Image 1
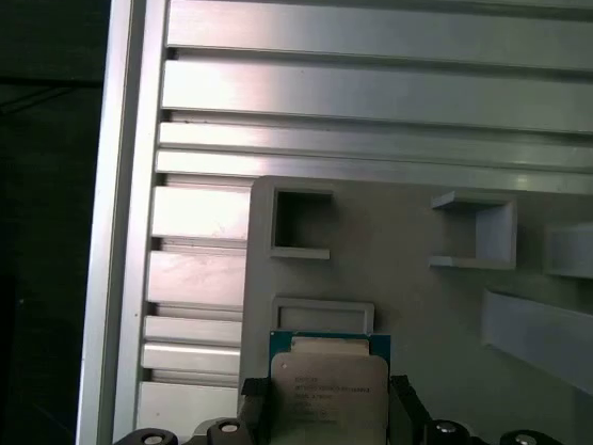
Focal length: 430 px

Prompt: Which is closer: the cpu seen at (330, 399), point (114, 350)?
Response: cpu seen at (330, 399)

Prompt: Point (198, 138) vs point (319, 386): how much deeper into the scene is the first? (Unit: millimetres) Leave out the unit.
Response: 111

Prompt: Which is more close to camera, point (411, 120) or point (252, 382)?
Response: point (252, 382)

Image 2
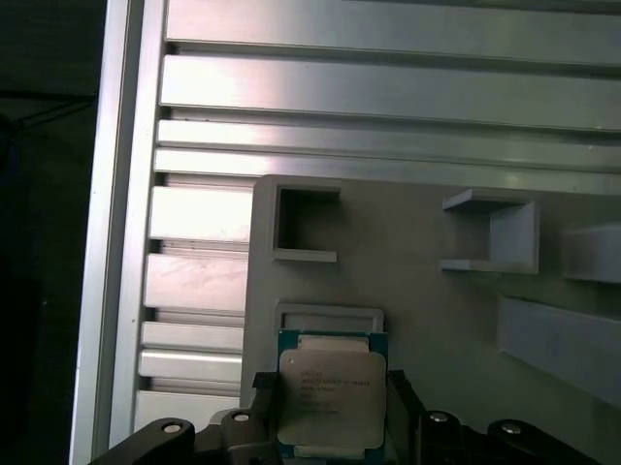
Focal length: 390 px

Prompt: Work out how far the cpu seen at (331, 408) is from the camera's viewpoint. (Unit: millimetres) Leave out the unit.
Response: 149

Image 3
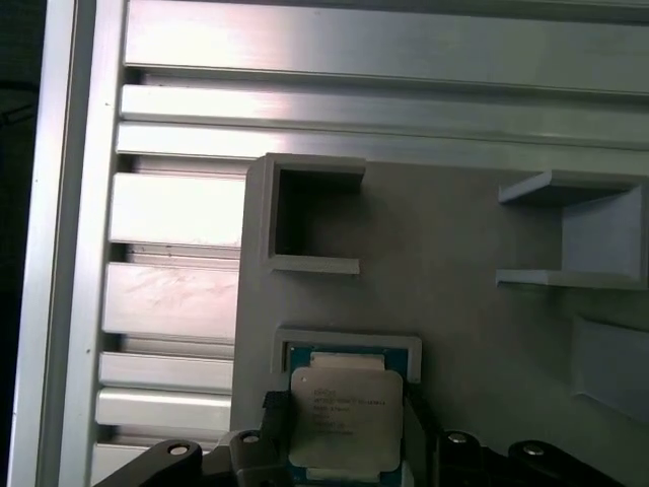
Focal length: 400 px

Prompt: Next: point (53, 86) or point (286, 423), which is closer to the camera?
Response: point (286, 423)

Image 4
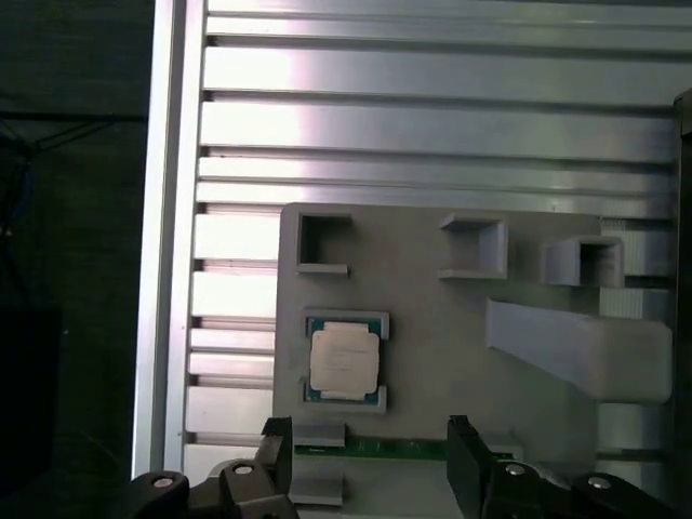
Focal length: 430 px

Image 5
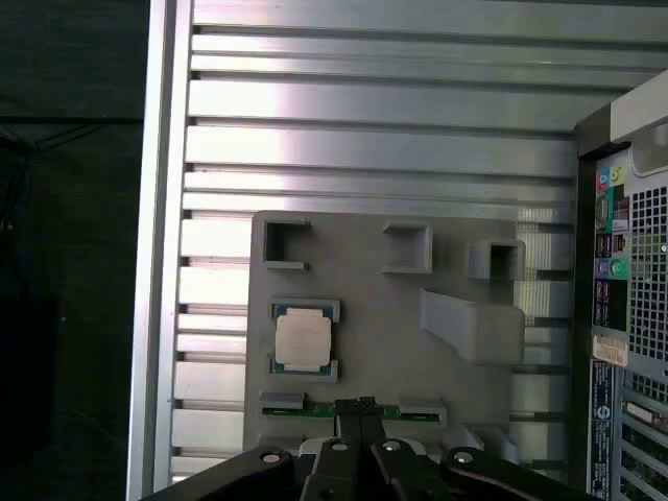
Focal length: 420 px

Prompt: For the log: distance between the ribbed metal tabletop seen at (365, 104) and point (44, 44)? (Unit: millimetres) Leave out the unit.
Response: 1355

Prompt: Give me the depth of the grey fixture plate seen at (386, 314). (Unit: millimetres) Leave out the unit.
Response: 340

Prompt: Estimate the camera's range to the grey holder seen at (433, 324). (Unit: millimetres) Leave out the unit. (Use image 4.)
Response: 289

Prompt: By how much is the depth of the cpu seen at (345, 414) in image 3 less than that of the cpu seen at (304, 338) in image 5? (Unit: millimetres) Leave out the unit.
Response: 175

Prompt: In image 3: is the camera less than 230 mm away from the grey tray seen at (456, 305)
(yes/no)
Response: Yes.

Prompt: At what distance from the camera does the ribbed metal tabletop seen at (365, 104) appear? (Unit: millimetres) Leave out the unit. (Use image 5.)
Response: 352

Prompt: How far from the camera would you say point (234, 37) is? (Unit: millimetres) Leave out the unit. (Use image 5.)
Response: 355

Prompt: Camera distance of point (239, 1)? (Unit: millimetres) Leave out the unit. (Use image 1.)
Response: 271

